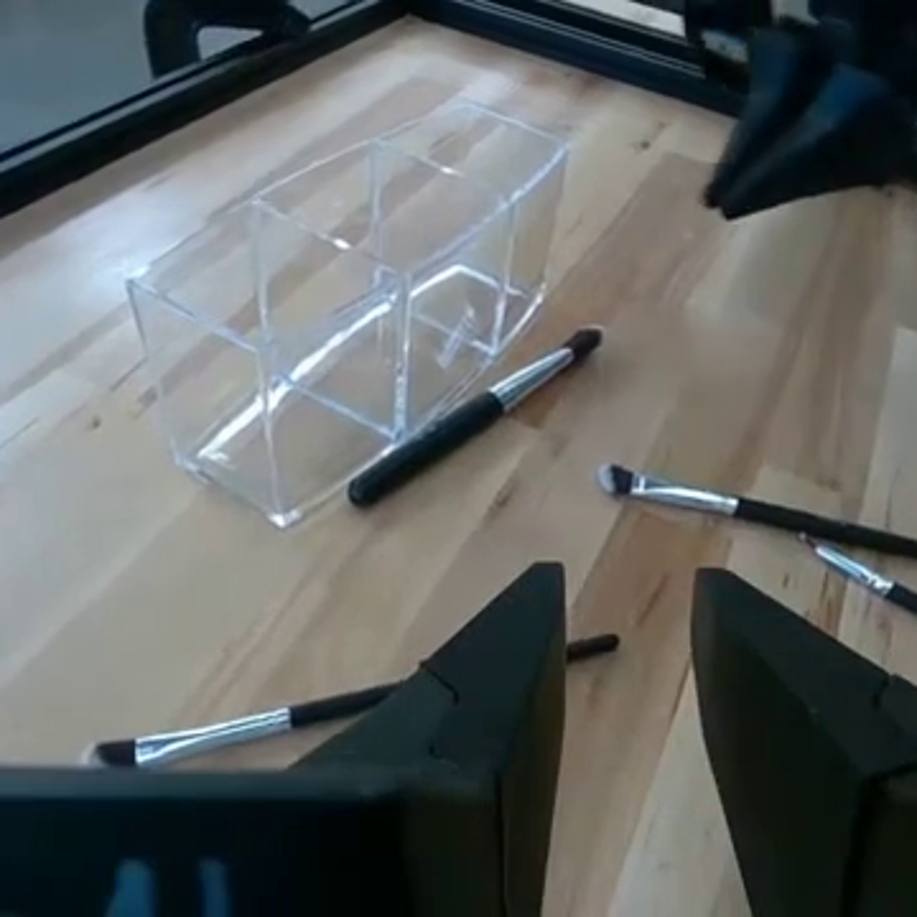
the thin brush at [258, 727] sideways correction (metres; count right as positive) = -0.098
depth at the thin brush at [258, 727] (metres) = 0.231
Own-frame vertical gripper shift toward the thin brush at [258, 727] = down
